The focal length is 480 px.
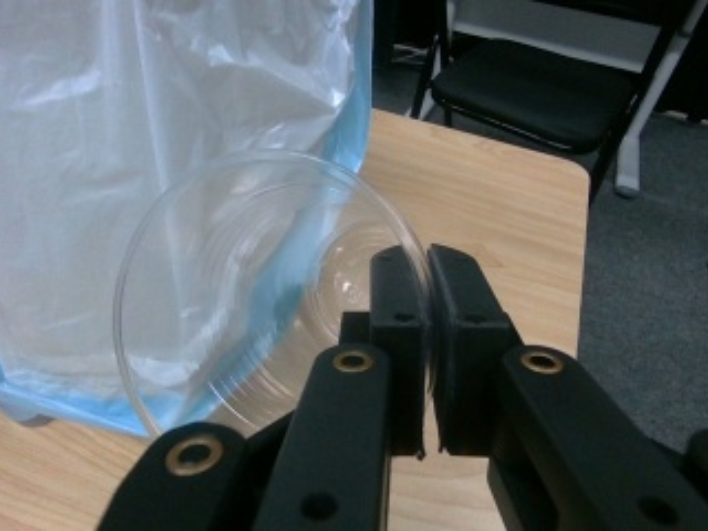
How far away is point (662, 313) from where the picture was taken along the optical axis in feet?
3.697

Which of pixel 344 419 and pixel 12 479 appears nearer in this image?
pixel 344 419

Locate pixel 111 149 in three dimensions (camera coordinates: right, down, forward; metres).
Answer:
(-0.071, -0.034, 0.143)

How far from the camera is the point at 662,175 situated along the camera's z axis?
154.9 centimetres

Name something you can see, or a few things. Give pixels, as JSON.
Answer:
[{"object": "clear plastic cup", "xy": [255, 299]}]

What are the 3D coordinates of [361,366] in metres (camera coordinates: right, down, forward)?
(0.001, 0.015, 0.072)

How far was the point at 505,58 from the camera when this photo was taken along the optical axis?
1.088 metres

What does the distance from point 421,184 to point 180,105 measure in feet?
1.023

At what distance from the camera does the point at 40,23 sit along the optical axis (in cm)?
12.4

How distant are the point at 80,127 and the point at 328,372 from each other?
0.115 m

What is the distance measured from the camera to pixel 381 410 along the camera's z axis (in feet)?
0.203

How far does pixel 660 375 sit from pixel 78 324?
1141mm

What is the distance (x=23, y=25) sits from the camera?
0.123 m

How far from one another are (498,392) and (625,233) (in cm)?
146.0

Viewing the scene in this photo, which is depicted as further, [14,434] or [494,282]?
[494,282]

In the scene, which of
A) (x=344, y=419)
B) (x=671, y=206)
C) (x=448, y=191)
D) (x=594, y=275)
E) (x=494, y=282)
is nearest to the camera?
(x=344, y=419)

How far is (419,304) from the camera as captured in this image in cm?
8.7

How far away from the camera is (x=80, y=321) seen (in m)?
0.179
